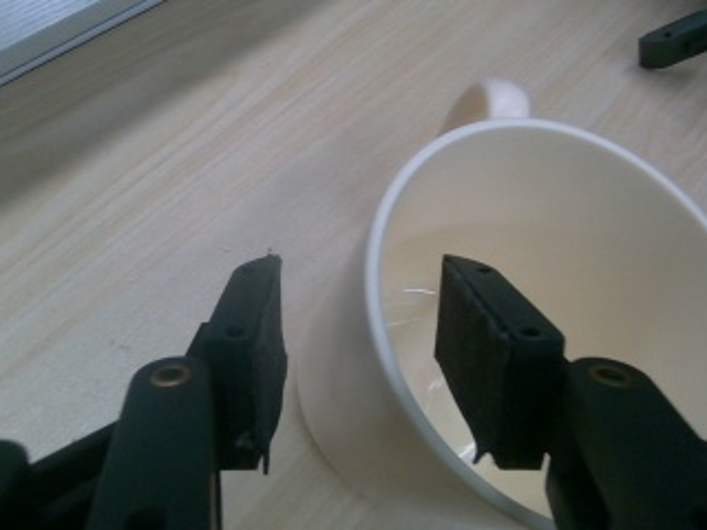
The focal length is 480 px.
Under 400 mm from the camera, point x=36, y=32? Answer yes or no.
yes
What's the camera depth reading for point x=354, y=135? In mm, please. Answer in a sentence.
I'd estimate 211 mm.
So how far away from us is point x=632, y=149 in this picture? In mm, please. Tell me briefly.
246 mm.
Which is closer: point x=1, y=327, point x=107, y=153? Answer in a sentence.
Point x=1, y=327 is the nearer one.
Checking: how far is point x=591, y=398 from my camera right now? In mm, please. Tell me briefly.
About 66 mm.
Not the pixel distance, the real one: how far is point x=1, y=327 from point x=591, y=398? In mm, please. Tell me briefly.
Looks like 167 mm.
